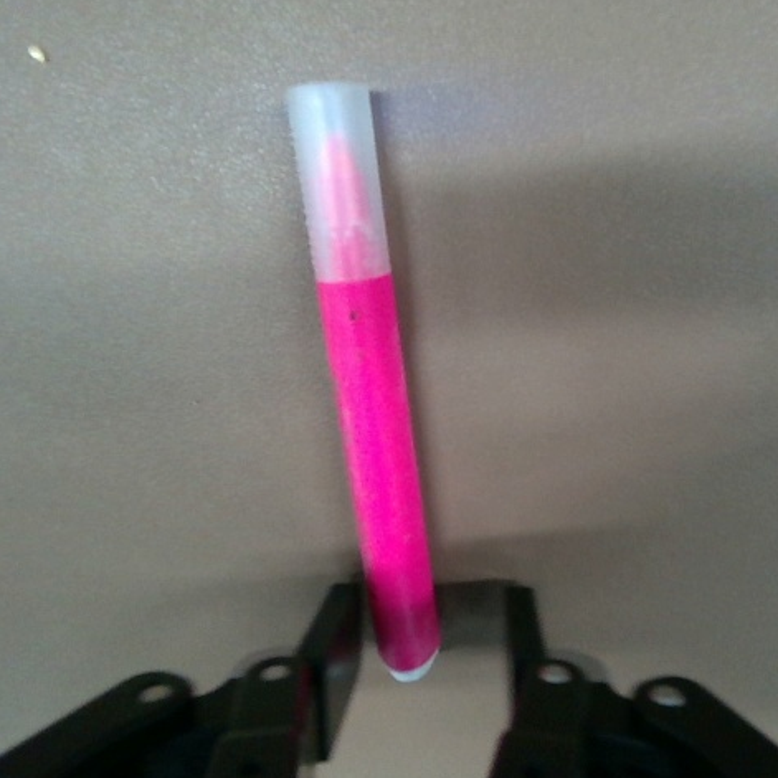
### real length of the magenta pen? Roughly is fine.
Approx. 5 inches.

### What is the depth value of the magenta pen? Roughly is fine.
Approx. 5 inches.

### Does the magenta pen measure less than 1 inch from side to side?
Yes.

